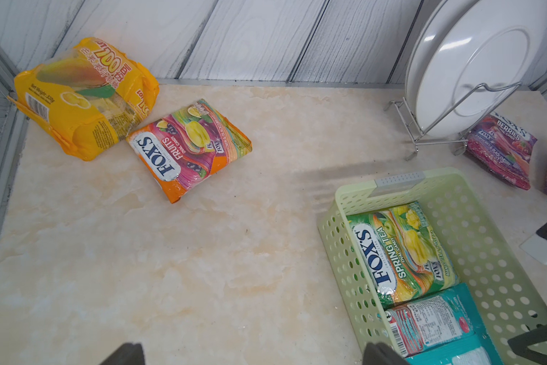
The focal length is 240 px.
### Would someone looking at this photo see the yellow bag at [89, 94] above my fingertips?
yes

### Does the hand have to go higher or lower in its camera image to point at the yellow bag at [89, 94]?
up

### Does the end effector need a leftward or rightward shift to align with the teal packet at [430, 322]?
right

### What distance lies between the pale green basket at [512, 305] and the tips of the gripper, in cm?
38.3 cm

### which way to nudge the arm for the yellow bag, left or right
left

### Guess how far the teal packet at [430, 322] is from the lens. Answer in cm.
30.1 cm

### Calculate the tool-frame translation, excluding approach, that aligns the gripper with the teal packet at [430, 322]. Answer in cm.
right by 23.0 cm, then down by 16.1 cm

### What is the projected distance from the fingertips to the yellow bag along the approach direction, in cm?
31.8 cm

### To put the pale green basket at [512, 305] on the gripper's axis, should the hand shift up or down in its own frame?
down

